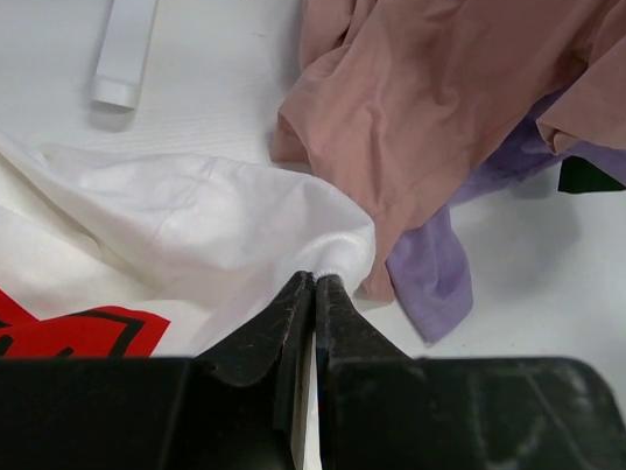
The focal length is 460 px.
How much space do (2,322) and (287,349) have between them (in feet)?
0.639

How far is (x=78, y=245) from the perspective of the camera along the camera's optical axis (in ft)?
0.852

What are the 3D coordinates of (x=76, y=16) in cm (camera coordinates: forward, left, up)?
(35.5, 18.2, 16.8)

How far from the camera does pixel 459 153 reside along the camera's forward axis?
41.8 centimetres

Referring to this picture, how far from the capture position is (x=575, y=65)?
34.8cm

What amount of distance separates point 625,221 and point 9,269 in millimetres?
594

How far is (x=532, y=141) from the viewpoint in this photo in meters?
0.418

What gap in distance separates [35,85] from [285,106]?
0.568ft

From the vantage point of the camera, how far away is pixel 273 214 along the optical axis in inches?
9.04

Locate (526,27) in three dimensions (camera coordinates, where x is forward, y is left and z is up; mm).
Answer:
(355, -171, 167)

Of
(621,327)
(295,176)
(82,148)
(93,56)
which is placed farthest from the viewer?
(621,327)

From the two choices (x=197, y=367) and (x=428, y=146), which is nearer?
(x=197, y=367)

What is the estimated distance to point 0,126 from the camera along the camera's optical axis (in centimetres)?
29.9

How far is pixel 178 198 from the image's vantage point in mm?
265

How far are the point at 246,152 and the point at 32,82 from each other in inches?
6.03

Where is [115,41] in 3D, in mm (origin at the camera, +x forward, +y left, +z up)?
(337, 144, 142)

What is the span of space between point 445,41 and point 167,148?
0.267 m

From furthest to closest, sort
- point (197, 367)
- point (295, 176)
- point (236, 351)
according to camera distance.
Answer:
point (295, 176)
point (236, 351)
point (197, 367)

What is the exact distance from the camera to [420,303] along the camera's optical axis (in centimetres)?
35.2

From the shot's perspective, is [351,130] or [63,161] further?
[351,130]

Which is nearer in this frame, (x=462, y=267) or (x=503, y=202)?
(x=462, y=267)

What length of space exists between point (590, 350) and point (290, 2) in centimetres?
44.3

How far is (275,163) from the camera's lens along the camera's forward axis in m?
0.367
